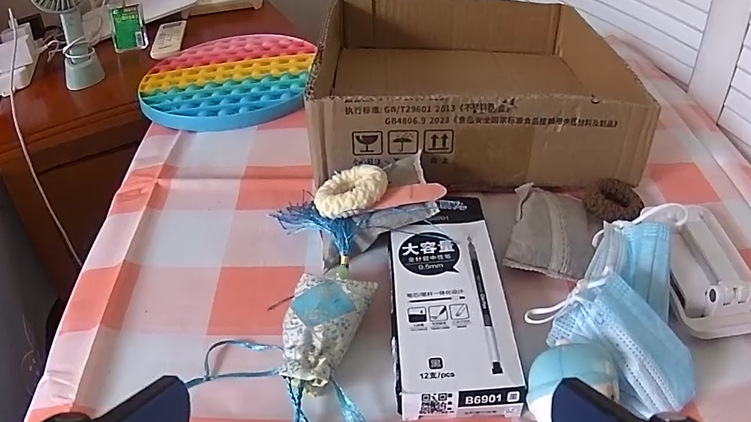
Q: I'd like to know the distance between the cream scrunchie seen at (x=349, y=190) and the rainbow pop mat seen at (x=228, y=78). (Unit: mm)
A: 271 millimetres.
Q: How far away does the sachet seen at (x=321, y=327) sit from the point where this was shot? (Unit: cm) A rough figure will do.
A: 29 centimetres.
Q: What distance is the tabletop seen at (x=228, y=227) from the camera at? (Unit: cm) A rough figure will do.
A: 38 centimetres.
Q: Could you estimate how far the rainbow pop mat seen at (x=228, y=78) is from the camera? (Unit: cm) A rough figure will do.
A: 53 centimetres.
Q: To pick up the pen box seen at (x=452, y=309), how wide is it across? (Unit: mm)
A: 64 millimetres.
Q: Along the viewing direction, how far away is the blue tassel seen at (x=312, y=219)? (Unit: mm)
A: 353 millimetres.
